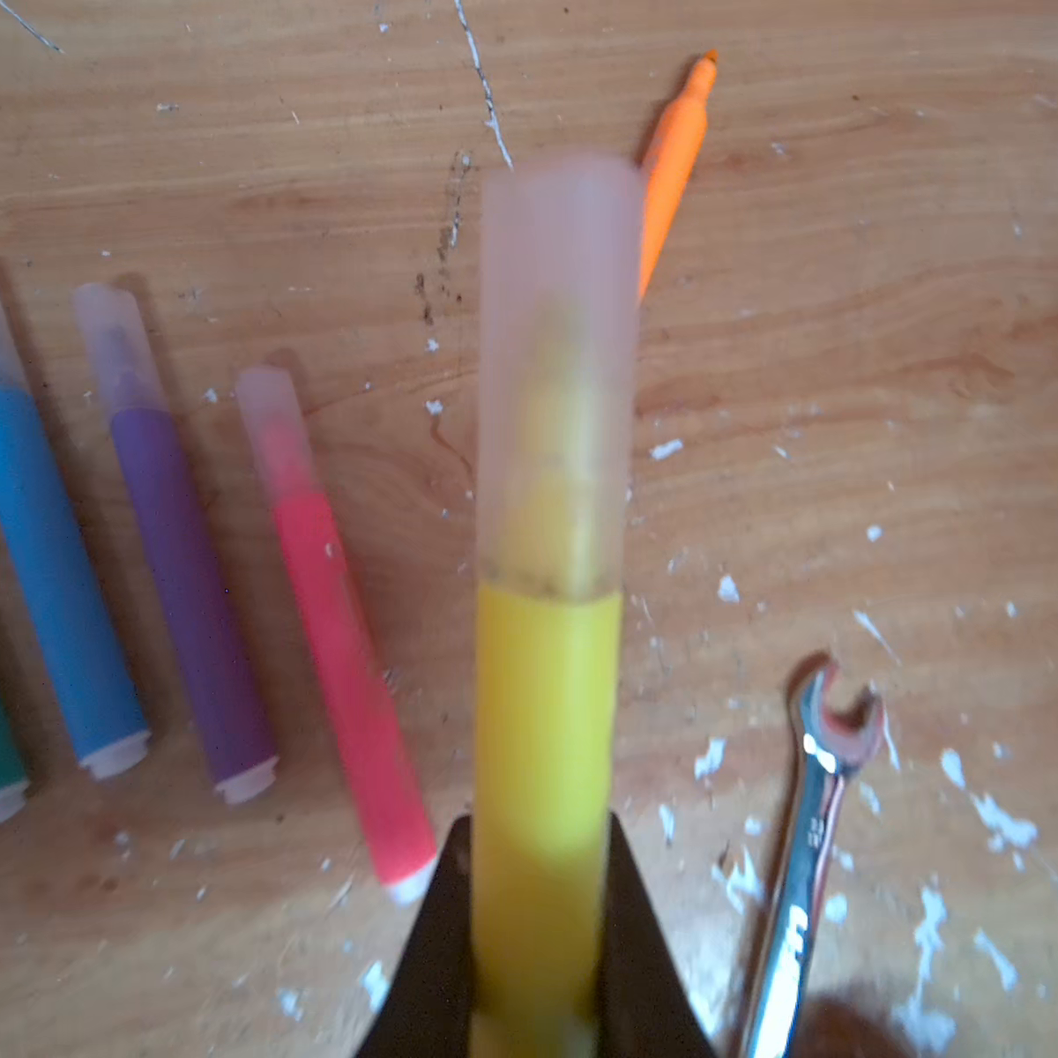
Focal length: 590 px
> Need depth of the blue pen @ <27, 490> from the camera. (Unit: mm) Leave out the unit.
152
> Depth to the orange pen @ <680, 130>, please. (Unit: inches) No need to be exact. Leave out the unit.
7
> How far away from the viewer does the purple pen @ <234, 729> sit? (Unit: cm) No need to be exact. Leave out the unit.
15
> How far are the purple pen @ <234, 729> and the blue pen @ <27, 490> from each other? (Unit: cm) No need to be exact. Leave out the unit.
8
